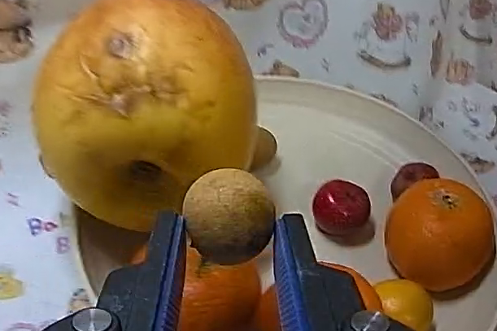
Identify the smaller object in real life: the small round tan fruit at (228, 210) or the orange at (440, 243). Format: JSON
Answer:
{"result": "small round tan fruit"}
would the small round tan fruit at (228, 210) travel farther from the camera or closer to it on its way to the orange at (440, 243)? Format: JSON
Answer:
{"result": "farther"}
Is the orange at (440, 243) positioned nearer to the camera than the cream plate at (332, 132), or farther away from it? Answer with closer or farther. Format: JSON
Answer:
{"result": "closer"}
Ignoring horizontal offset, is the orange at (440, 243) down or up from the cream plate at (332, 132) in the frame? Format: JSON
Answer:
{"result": "down"}
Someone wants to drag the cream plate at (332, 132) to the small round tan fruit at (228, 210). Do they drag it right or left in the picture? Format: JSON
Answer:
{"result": "left"}
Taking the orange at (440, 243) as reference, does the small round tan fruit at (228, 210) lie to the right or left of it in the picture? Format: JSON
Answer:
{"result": "left"}
